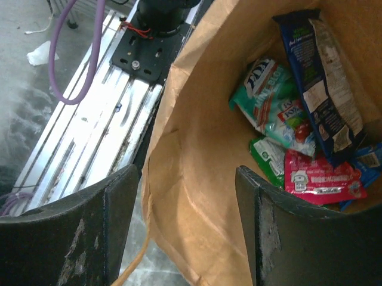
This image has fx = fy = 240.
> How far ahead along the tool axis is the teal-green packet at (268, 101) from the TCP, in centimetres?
15.2 cm ahead.
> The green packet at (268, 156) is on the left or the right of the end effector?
Right for the green packet at (268, 156).
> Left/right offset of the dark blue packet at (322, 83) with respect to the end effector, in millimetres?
156 mm right, more or less.
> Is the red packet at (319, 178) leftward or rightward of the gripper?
From what I can see, right.
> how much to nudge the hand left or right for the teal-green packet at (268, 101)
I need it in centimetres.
Probably 9.8 cm right.
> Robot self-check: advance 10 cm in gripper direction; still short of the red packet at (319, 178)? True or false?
false
